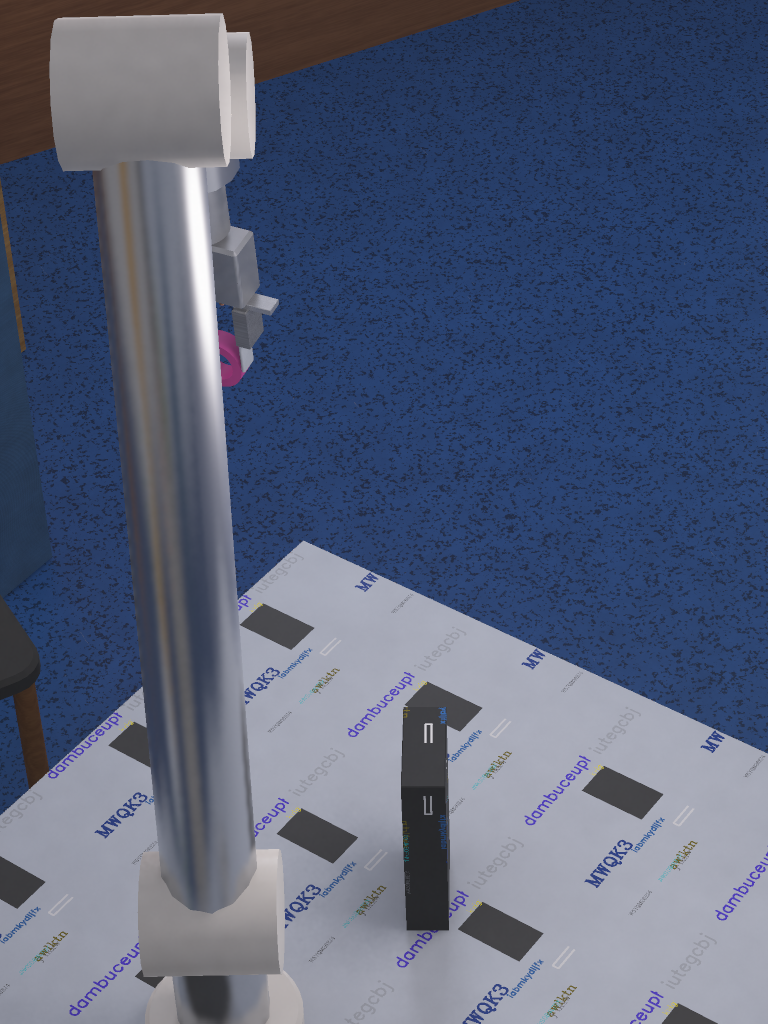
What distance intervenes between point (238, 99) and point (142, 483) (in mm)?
366

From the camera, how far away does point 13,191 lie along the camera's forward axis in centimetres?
472.2

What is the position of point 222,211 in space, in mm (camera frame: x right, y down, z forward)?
(-133, -247, 2185)

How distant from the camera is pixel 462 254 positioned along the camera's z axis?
452.9cm

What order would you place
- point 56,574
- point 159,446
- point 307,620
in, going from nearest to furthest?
point 159,446 → point 307,620 → point 56,574

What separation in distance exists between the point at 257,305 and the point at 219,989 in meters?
0.569

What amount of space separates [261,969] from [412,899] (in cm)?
22.1

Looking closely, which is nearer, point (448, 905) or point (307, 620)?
point (448, 905)

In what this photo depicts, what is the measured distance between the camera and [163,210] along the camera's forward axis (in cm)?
175.0

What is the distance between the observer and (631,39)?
198.76 inches

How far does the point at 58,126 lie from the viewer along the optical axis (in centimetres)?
170.5

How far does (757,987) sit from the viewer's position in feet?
7.333

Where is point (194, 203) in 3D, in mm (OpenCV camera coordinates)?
(-126, -205, 1762)

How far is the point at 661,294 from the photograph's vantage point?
4423 mm

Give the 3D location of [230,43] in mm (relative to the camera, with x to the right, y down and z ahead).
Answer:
(-120, -367, 2082)

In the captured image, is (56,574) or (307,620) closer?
(307,620)

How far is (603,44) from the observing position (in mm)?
5038

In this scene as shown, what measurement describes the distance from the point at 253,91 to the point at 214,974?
706 millimetres

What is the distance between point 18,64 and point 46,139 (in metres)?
0.170

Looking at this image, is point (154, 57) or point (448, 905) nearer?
point (154, 57)

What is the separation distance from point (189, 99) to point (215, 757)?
0.534 meters

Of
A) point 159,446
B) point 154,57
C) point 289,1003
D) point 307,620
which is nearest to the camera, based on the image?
point 154,57

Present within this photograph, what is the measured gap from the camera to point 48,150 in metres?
4.820
